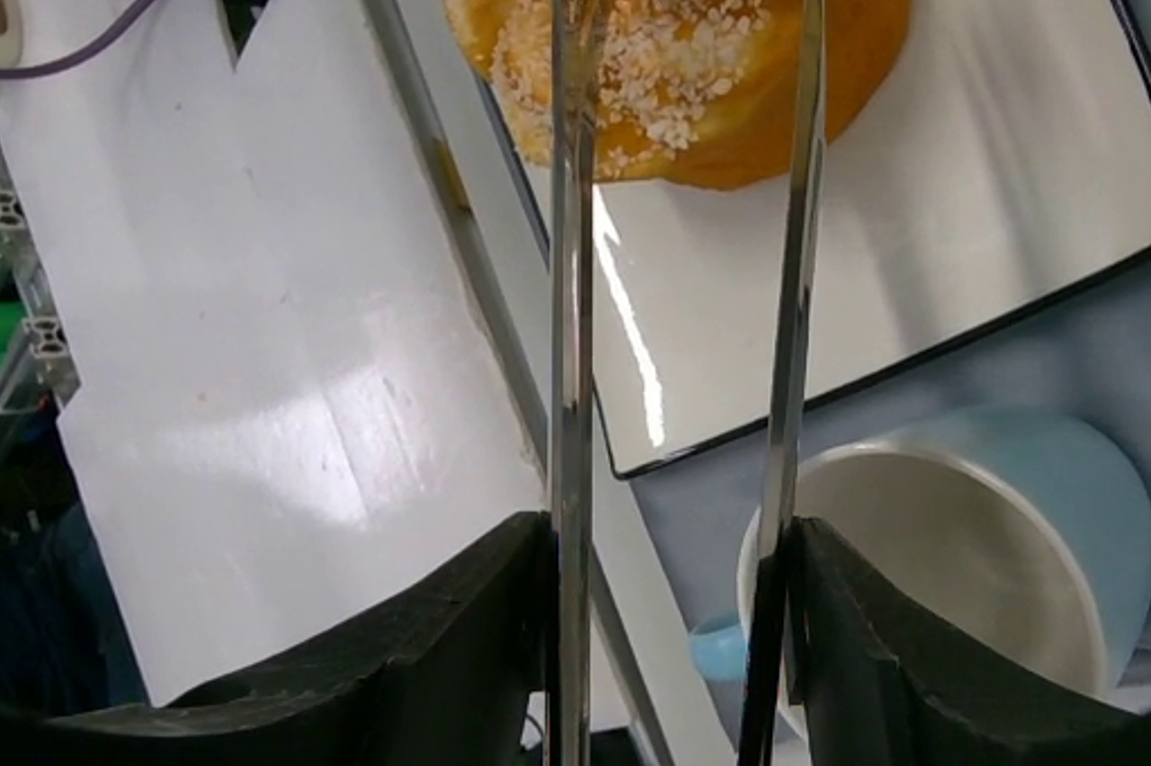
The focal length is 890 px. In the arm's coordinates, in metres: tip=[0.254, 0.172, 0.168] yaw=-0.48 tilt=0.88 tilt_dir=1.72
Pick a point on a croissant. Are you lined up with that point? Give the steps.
Croissant: at (706, 28)
Going straight down, the gripper lands at: (831, 465)
Gap right in the image ≈ -0.042 m
Gap up in the image ≈ 0.099 m
Image right, in the arm's axes = (cos(yaw), sin(yaw)) = (cos(-0.48), sin(-0.48)) = (0.887, -0.462)
Image up, in the arm's axes = (-sin(yaw), cos(yaw)) = (0.462, 0.887)
Move = gap right × image right + gap up × image up = -0.042 × (0.887, -0.462) + 0.099 × (0.462, 0.887) = (0.008, 0.107) m
New position = tip + move = (0.254, 0.172) + (0.008, 0.107) = (0.262, 0.279) m
Length of the move = √(0.008² + 0.107²) = 0.107 m
Lined up (within 0.02 m)? 0.107 ≥ 0.02, so no
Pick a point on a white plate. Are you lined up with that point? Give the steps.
White plate: at (1005, 170)
Going straight down, the gripper lands at: (831, 465)
Gap right in the image ≈ 0.007 m
Gap up in the image ≈ 0.068 m
Image right, in the arm's axes = (cos(yaw), sin(yaw)) = (cos(-0.48), sin(-0.48)) = (0.887, -0.462)
Image up, in the arm's axes = (-sin(yaw), cos(yaw)) = (0.462, 0.887)
Move = gap right × image right + gap up × image up = 0.007 × (0.887, -0.462) + 0.068 × (0.462, 0.887) = (0.038, 0.057) m
New position = tip + move = (0.254, 0.172) + (0.038, 0.057) = (0.292, 0.229) m
Length of the move = √(0.038² + 0.057²) = 0.069 m
Lined up (within 0.02 m)? 0.069 ≥ 0.02, so no
